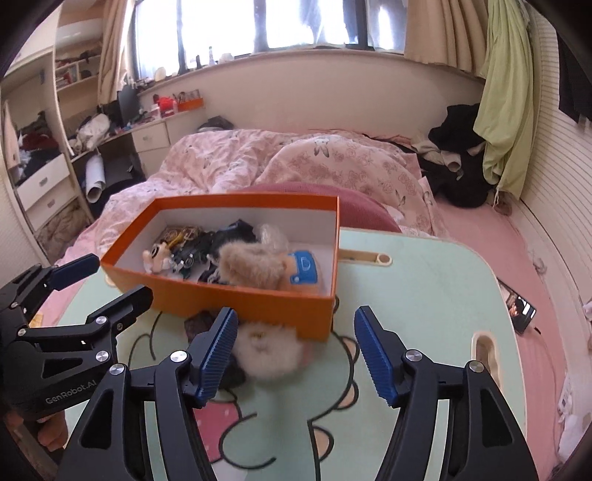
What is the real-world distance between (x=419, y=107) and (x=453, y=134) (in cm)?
25.9

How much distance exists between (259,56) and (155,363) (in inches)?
60.21

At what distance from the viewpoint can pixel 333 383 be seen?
0.162 metres

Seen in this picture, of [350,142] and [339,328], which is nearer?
[339,328]

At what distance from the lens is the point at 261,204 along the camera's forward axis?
10.03 inches

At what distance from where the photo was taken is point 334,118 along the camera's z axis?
1172 millimetres

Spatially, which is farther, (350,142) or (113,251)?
(350,142)

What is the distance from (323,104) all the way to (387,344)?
4.536 feet

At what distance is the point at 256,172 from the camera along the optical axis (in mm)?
733

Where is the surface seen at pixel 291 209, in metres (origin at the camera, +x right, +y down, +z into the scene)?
(-0.005, -0.047, 0.252)

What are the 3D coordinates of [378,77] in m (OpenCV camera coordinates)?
(0.456, -0.965, 0.923)

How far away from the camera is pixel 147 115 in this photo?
125.5 cm

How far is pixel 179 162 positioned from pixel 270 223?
3.062 ft

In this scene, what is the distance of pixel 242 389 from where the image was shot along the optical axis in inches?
6.34

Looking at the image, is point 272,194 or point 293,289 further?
point 272,194

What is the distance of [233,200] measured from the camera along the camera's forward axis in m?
0.258

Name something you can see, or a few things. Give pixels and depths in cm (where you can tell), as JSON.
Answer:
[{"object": "blue-clad toy", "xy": [305, 268], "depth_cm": 20.3}, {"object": "orange box", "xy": [241, 300], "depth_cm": 15.6}, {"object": "brown furry toy", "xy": [252, 263], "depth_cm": 18.8}, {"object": "phone", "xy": [518, 307]}, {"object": "pale fluffy ball", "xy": [266, 352], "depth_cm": 16.1}]

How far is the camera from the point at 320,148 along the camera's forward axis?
587 mm
